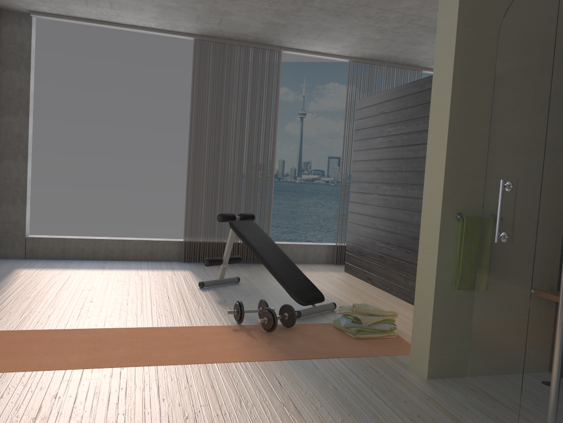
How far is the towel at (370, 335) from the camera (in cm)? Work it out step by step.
Edges: (349, 335), (396, 334)
Real span ≈ 35.8 cm
Span in the image = sqrt((396 - 349)^2 + (335 - 334)^2) = 47 px
Focal length ≈ 490 px
Distance from the camera = focal length * real span / span in the image = 490 * 35.8 / 47 = 373.2 cm
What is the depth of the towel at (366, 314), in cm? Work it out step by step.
Edges: (335, 309), (397, 316)
Real span ≈ 47.4 cm
Span in the image = sqrt((397 - 335)^2 + (316 - 309)^2) = 62 px
Distance from the camera = focal length * real span / span in the image = 490 * 47.4 / 62 = 374.6 cm
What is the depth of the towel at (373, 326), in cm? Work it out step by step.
Edges: (339, 319), (392, 329)
Real span ≈ 41.3 cm
Span in the image = sqrt((392 - 339)^2 + (329 - 319)^2) = 54 px
Distance from the camera = focal length * real span / span in the image = 490 * 41.3 / 54 = 374.8 cm
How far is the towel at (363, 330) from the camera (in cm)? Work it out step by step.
Edges: (333, 323), (394, 332)
Real span ≈ 46.1 cm
Span in the image = sqrt((394 - 333)^2 + (332 - 323)^2) = 62 px
Distance from the camera = focal length * real span / span in the image = 490 * 46.1 / 62 = 364.3 cm
